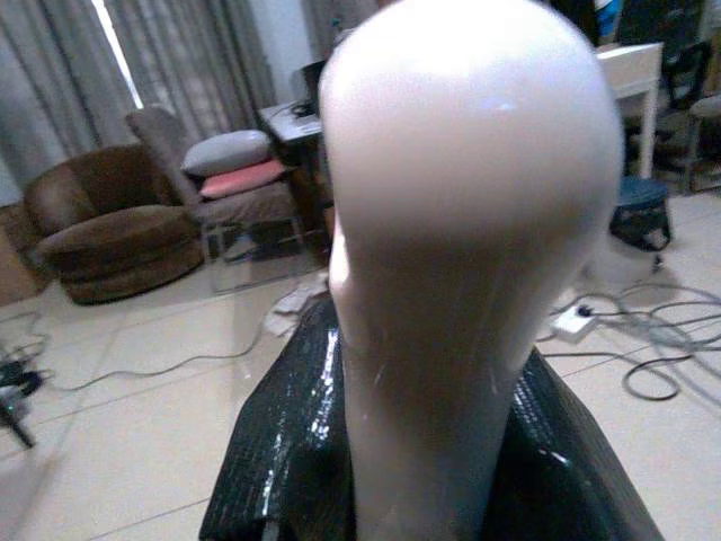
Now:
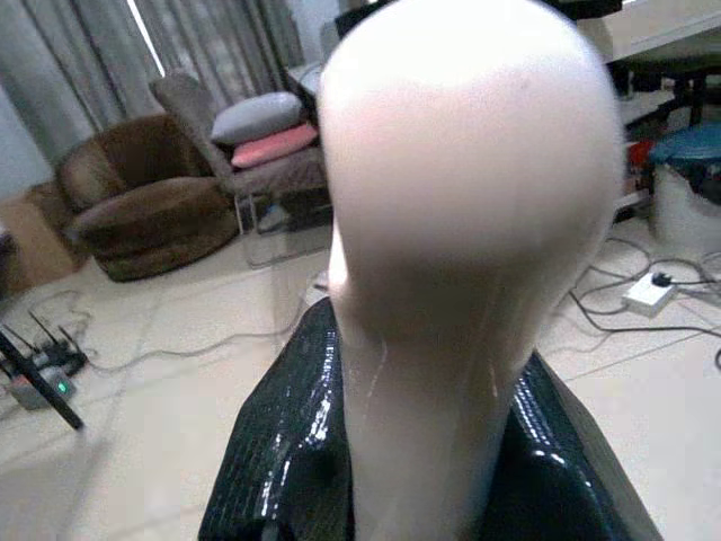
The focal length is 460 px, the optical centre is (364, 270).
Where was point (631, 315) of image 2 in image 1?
[558, 341]
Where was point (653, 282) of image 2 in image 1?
[578, 313]
